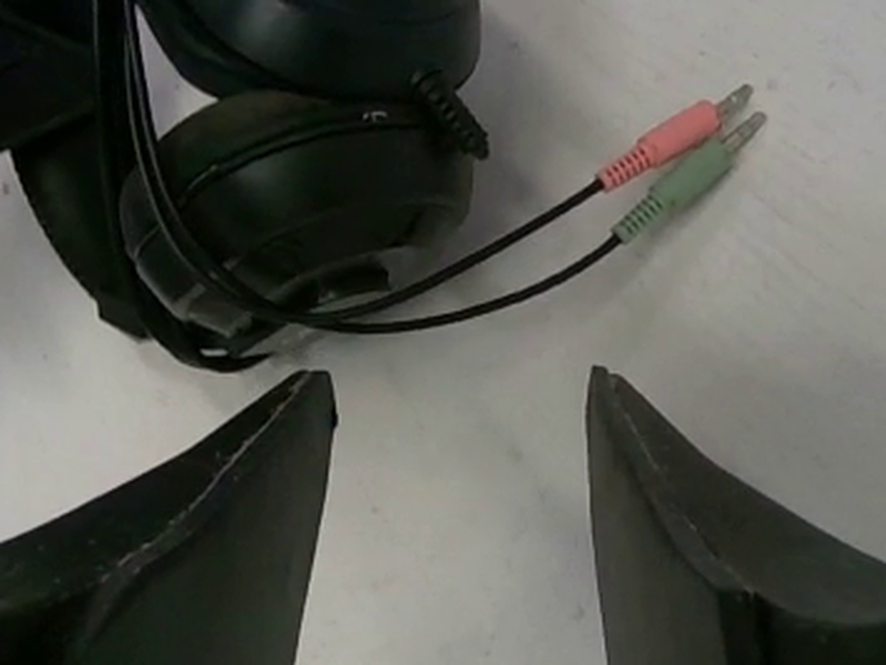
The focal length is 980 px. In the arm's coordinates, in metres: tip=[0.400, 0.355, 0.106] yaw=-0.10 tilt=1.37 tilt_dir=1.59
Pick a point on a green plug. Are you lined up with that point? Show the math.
Green plug: at (678, 183)
Spot straight below the gripper: (659, 512)
Error right in the image ≈ 0.014 m
Error up in the image ≈ 0.074 m
Image right, in the arm's axes = (cos(yaw), sin(yaw)) = (cos(-0.10), sin(-0.10)) = (0.995, -0.100)
Image up, in the arm's axes = (-sin(yaw), cos(yaw)) = (0.100, 0.995)
Move = error right · image right + error up · image up = 0.014 · (0.995, -0.100) + 0.074 · (0.100, 0.995) = (0.021, 0.072) m
New position = tip + move = (0.400, 0.355) + (0.021, 0.072) = (0.421, 0.427) m
Length of the move = √(0.021² + 0.072²) = 0.075 m
Lined up (within 0.02 m)? 0.075 ≥ 0.02, so no
